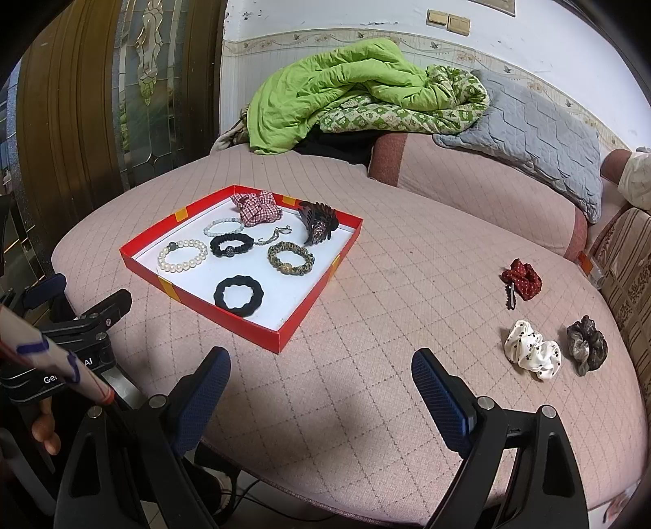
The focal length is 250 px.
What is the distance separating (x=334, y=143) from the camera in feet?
2.36

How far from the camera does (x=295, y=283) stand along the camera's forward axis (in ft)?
0.93

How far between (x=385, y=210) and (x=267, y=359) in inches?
15.67

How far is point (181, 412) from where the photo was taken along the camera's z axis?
0.06m

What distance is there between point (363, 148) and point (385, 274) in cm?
57.1

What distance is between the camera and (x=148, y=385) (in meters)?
0.17

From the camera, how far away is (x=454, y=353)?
233 mm

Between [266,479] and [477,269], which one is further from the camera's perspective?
[477,269]

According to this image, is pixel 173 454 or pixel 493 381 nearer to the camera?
pixel 173 454

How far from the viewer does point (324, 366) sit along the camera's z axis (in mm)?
211

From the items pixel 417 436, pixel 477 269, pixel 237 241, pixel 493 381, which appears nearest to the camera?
pixel 417 436

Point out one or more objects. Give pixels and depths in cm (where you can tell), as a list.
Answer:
- green quilt [346, 89]: 65.3 cm
- white dotted scrunchie [532, 348]
- red tray [305, 305]: 24.0 cm
- grey pillow [541, 126]
- red dotted scrunchie [522, 279]: 32.8 cm
- grey-brown scrunchie [587, 344]

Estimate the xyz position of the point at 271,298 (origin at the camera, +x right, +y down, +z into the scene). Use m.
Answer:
(-0.053, 0.020, 0.261)

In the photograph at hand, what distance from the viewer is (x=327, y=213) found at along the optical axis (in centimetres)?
35.9

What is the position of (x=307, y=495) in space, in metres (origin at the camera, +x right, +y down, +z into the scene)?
(-0.010, 0.154, 0.129)

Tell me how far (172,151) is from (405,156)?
38.65 inches

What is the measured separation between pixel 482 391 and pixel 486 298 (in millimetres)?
173

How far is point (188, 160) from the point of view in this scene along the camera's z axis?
0.98 metres
